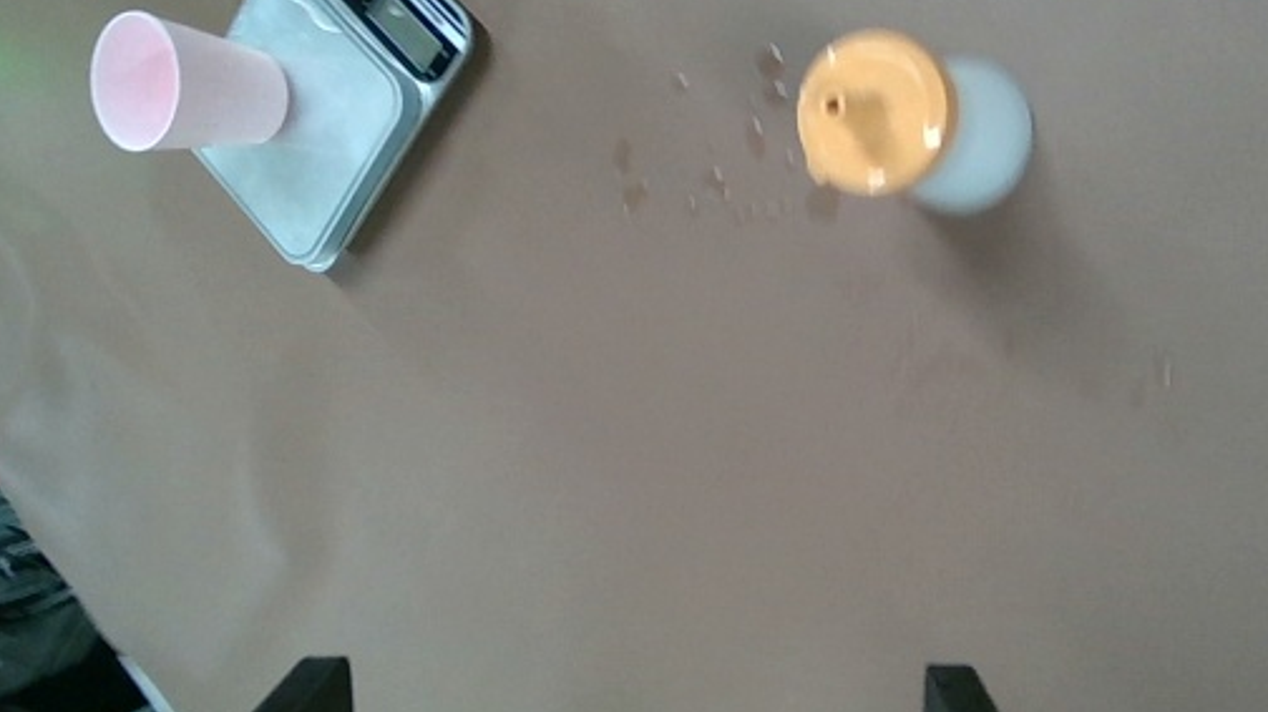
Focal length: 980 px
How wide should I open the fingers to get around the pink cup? approx. 65 mm
